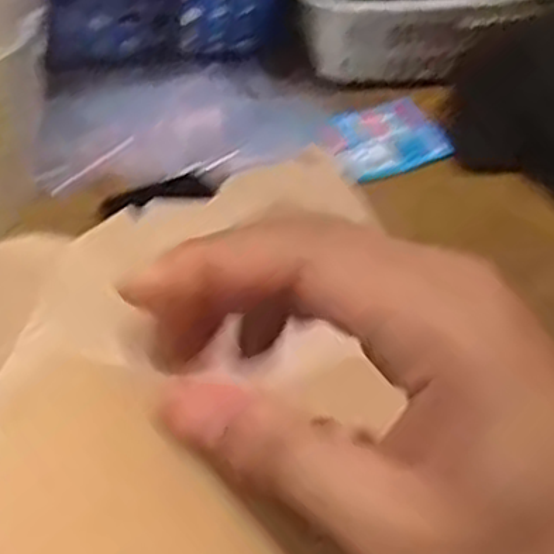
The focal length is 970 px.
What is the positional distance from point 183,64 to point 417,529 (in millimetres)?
588

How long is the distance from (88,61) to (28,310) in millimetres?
302

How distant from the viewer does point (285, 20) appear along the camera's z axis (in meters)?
0.73

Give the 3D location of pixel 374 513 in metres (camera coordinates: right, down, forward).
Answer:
(0.022, 0.054, 0.228)

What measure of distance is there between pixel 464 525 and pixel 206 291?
7.9cm

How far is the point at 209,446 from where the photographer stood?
236 mm

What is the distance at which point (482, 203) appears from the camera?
64.0cm

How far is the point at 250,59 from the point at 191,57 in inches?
1.84

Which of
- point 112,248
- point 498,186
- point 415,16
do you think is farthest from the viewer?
point 415,16

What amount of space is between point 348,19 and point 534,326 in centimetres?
51.1

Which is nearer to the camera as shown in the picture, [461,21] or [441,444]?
[441,444]

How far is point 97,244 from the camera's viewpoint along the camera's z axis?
525 millimetres

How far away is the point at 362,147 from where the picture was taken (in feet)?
2.25

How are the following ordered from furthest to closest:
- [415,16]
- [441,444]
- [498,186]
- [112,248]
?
[415,16], [498,186], [112,248], [441,444]

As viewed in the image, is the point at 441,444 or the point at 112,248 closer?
the point at 441,444

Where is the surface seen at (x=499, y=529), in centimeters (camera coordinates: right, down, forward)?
(5.0, 5.6, 22.2)

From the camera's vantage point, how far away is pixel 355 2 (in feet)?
2.31

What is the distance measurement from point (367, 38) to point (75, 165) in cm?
23.8

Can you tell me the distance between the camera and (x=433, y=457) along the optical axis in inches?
8.83

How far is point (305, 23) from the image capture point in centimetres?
72.5

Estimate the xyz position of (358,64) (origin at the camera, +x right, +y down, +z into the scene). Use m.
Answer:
(0.062, -0.161, 0.729)

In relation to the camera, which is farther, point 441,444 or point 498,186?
point 498,186

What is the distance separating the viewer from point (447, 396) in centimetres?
21.9
